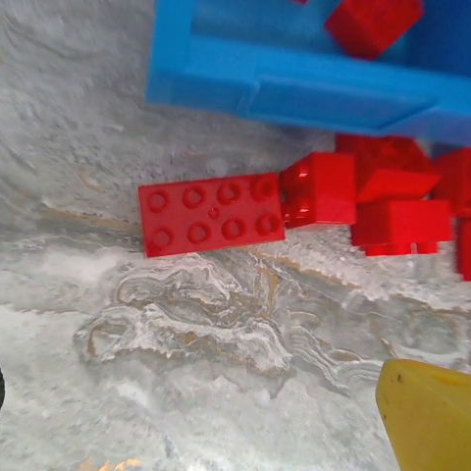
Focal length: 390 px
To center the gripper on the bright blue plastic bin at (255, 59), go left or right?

Hmm, right.

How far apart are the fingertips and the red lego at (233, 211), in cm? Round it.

The red lego at (233, 211) is 9 centimeters away.

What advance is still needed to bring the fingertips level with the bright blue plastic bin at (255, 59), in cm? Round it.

That'd be 8 centimeters.

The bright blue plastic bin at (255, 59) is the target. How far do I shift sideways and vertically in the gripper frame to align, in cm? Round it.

Go 2 centimeters right and 7 centimeters up.

